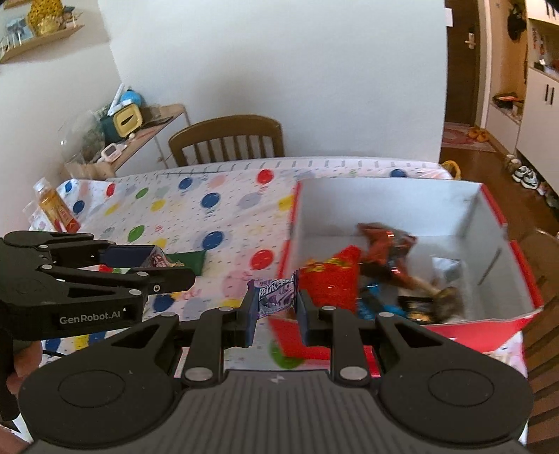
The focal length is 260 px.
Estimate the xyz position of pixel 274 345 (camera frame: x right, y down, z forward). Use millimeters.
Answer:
(-6, 140, 291)

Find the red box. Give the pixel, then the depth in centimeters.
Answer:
(502, 225), 23.4 centimeters

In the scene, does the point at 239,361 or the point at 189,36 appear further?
the point at 189,36

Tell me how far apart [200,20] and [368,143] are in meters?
0.98

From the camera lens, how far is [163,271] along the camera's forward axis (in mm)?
169

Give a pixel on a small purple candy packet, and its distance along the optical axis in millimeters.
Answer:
[275, 294], 135 millimeters

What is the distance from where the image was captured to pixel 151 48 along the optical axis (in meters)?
0.95

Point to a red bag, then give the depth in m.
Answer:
(332, 280), 0.258 m

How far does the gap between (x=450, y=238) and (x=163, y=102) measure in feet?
4.46

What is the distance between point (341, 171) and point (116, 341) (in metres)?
0.53

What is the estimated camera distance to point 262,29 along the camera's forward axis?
87.7 cm

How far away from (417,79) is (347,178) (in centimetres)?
95.6

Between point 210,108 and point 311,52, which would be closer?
point 311,52

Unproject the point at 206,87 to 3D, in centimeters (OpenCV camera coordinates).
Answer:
(-34.3, -66.5, 109.4)

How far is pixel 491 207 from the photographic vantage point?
26.0 cm

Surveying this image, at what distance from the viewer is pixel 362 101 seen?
1.04m

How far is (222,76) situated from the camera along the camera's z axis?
3.451ft

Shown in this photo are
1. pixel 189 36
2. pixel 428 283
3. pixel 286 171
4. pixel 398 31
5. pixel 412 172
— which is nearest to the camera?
pixel 428 283

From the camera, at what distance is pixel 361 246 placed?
378 mm

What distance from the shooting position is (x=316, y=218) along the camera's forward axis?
387 mm

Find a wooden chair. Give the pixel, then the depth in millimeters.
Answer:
[227, 139], 933 millimeters
